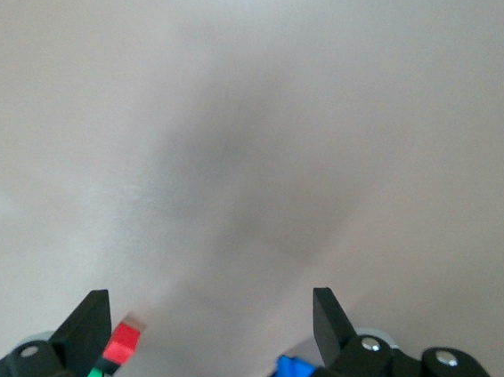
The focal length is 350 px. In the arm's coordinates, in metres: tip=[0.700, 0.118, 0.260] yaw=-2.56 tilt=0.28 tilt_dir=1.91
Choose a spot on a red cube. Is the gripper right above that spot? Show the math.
Red cube: pixel (126, 341)
Spot straight below the gripper: (238, 134)
Error right in the image ≈ -0.168 m
Error up in the image ≈ -0.312 m
Image right, in the arm's axes = (cos(yaw), sin(yaw)) = (cos(-2.56), sin(-2.56)) = (-0.836, -0.549)
Image up, in the arm's axes = (-sin(yaw), cos(yaw)) = (0.549, -0.836)
Move = error right × image right + error up × image up = -0.168 × (-0.836, -0.549) + (-0.312) × (0.549, -0.836) = (-0.031, 0.353) m
Goal = tip + move = (0.700, 0.118) + (-0.031, 0.353) = (0.669, 0.471) m
Length of the move = √((-0.031)² + 0.353²) = 0.354 m
Lined up (within 0.02 m)? 0.354 ≥ 0.02, so no
